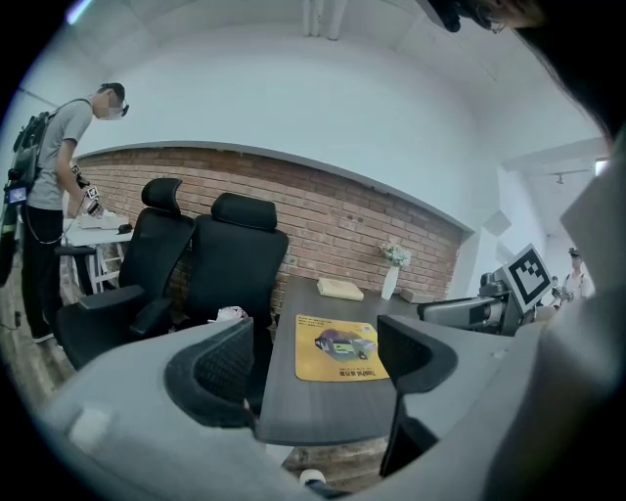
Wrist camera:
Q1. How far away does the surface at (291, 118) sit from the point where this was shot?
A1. 0.679 metres

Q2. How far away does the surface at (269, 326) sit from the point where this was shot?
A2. 0.800 metres

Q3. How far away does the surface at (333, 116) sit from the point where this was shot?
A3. 0.695 metres

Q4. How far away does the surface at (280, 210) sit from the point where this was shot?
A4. 0.861 metres

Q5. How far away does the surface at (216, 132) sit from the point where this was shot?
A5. 0.641 metres

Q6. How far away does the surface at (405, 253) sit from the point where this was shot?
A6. 0.784 metres

